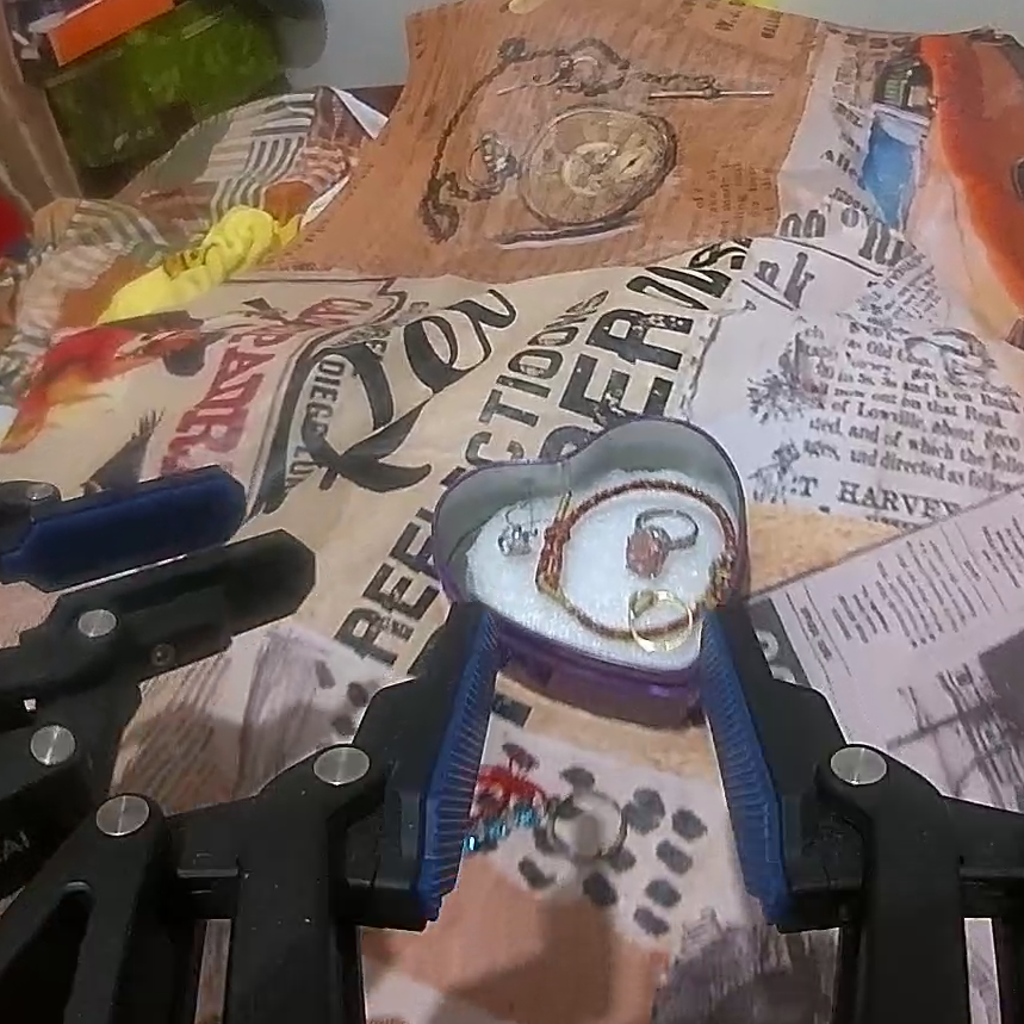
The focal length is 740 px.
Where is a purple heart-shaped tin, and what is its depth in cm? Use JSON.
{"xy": [599, 672], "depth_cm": 19.7}
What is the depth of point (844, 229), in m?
0.438
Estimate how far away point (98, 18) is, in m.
1.045
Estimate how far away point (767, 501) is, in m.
0.265
